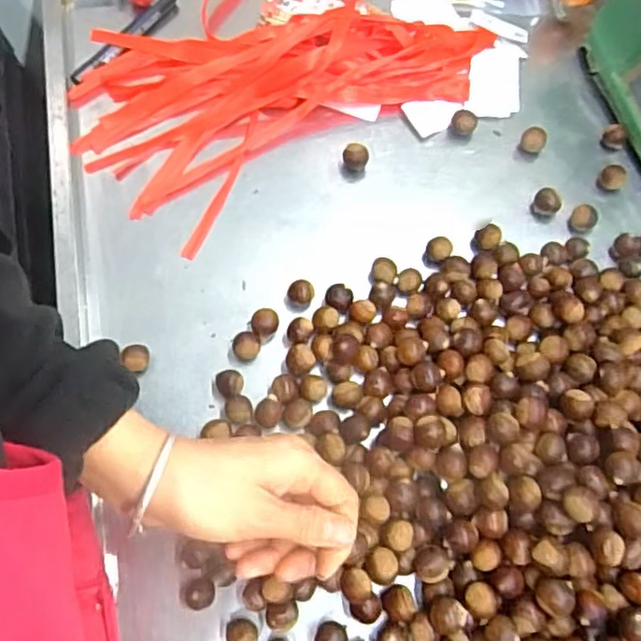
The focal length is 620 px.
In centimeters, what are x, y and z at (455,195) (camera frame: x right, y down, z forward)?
(12.6, -11.6, 57.5)

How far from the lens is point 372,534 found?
1.466ft

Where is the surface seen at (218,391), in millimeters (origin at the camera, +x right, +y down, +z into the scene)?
(-83, 58, 505)

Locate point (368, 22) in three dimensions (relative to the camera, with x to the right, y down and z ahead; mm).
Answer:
(46, -284, 584)

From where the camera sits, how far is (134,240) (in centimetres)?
54.9

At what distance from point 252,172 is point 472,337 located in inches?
9.92

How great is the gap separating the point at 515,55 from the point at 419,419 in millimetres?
380

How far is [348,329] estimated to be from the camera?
0.500m

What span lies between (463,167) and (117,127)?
33.0cm

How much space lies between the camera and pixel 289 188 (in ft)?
1.870

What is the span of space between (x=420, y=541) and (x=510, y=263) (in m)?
0.238

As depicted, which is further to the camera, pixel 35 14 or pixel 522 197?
pixel 35 14

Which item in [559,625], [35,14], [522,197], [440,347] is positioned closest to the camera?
[559,625]

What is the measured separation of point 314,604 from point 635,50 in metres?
0.555

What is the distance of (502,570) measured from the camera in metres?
0.432

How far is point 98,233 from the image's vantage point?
1.800 feet

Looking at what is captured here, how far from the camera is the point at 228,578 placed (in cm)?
44.4

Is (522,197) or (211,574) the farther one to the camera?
(522,197)

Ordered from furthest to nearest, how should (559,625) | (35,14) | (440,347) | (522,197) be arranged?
(35,14)
(522,197)
(440,347)
(559,625)

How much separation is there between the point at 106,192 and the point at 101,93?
0.117 metres

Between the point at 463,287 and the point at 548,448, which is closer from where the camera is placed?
the point at 548,448

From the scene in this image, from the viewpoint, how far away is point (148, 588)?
0.463 m

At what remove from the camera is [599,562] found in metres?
0.418
